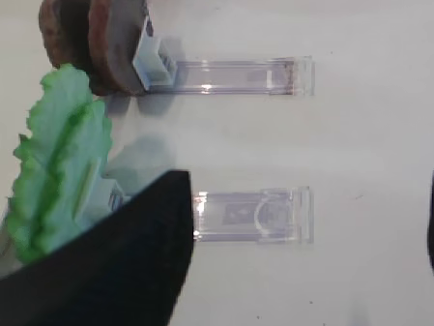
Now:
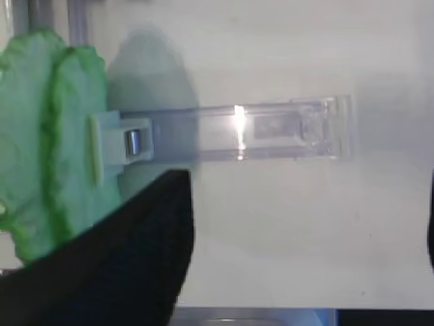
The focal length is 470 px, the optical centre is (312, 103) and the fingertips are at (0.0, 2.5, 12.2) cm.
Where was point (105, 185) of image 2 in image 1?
[81, 221]
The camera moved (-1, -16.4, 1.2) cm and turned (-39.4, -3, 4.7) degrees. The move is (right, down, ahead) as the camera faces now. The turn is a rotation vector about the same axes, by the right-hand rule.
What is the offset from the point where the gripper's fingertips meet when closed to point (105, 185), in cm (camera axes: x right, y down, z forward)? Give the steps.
Same point in image 1: (81, 221)
Lens distortion: small
Without the rotation = (81, 221) rotated by (39.4, 3, -4.7) degrees = (96, -98)
Shift in y = -98 − 185 = -283 px
Pixels from centre = -98 − 103 = -201 px
Depth = (focal length × move down − pixels from centre × move ahead) / shift = (470 × (-16.4) − (-201) × 1.2) / (-283) = (-7708 − (-241.2)) / (-283) = -7466.8 / (-283) = 26.4 cm
Right of the camera = (x − centre x) × depth / focal length = (105 − 312) × 26.4 / 470 = -11.6 cm
Down from the camera = (y − centre y) × depth / focal length = (185 − 103) × 26.4 / 470 = 4.6 cm
From the fingertips = (right, down, depth) − fingertips = (-11.6, 4.6, 26.4) − (0.0, 2.5, 12.2) = (-11.6, 2.1, 14.2) cm
Between the fingers? no
